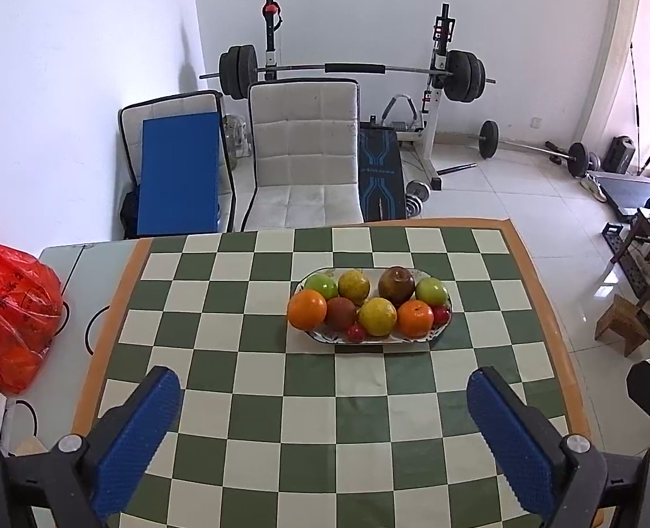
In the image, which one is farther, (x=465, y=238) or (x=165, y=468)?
(x=465, y=238)

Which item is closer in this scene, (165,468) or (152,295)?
(165,468)

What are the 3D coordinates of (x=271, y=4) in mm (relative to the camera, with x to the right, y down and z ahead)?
(-277, -1369, 1468)

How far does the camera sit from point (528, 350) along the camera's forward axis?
537 millimetres

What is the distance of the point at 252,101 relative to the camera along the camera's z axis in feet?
3.658

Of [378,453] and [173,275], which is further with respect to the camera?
[173,275]

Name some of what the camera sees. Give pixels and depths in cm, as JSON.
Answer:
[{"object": "oval plate", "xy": [380, 341], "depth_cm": 53.8}]

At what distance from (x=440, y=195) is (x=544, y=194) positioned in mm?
841

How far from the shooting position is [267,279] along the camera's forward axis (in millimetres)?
651

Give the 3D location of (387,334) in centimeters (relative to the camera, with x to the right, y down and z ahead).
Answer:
(10.2, 11.5, 55.7)

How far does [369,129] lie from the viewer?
2092mm

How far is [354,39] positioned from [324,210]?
1.389 m

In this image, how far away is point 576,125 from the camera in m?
2.209

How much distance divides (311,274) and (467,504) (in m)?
0.459

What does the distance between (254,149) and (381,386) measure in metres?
1.012

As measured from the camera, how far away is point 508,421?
79 mm

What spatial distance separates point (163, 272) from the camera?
660 millimetres

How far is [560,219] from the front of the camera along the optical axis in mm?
1889
